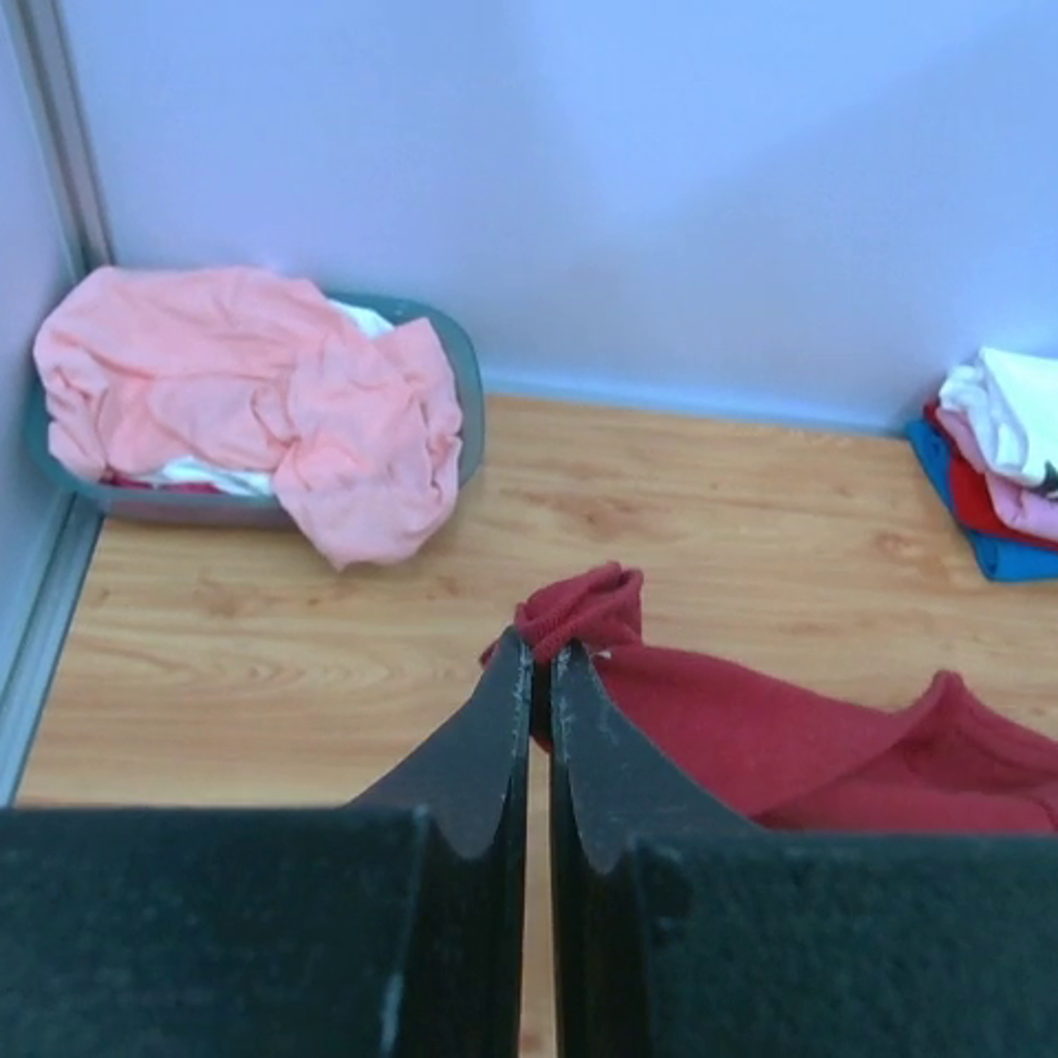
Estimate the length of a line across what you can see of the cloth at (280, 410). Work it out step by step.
Actual span ≈ 34.9 cm
Endpoints: (39, 330), (457, 469)
Apparent span = √((457 − 39)² + (469 − 330)²) = 441 px
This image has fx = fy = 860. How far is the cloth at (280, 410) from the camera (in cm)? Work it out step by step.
Distance from the camera = focal length × actual span / apparent span = 860 × 34.9 / 441 = 68.1 cm
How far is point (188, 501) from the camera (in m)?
0.69
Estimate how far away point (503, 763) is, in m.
0.09
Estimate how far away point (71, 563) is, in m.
0.69
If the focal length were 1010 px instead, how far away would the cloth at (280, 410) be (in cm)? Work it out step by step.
Distance from the camera = focal length × actual span / apparent span = 1010 × 34.9 / 441 = 79.9 cm
